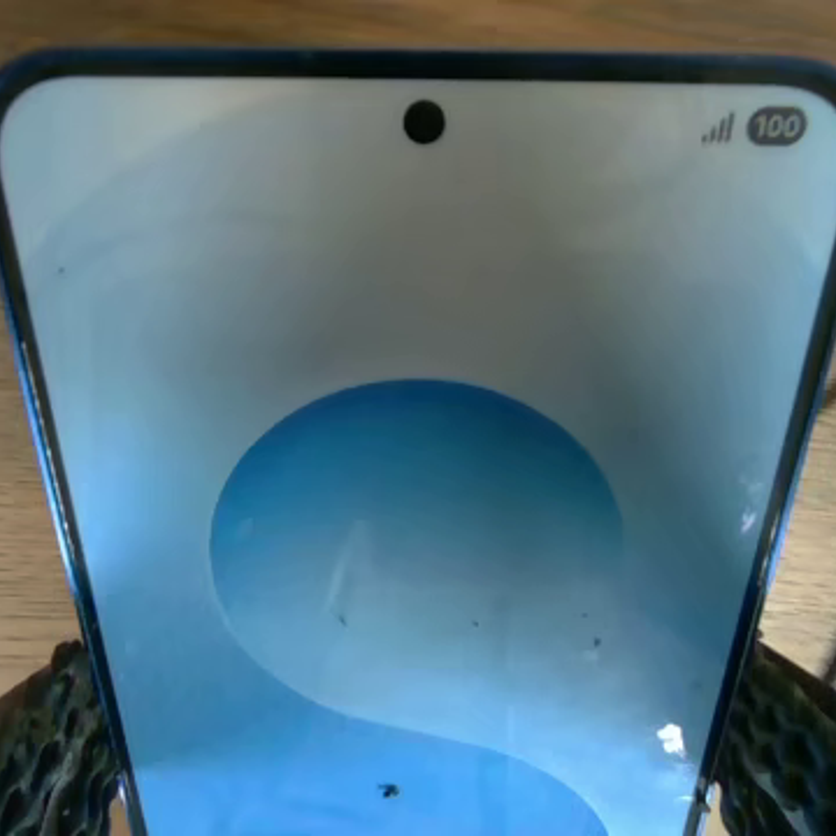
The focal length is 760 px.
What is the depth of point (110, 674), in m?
0.08
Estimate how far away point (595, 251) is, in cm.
6.5
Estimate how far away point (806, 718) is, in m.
0.07
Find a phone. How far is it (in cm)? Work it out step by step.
Position in the image: (426, 289)
Endpoints: (35, 440), (801, 448)
Size in the image = √((801 − 35)² + (448 − 440)²) = 766 px
Real size ≈ 7.3 cm
Depth = focal length × real size / size in the image = 760 × 7.3 / 766 = 7.2 cm
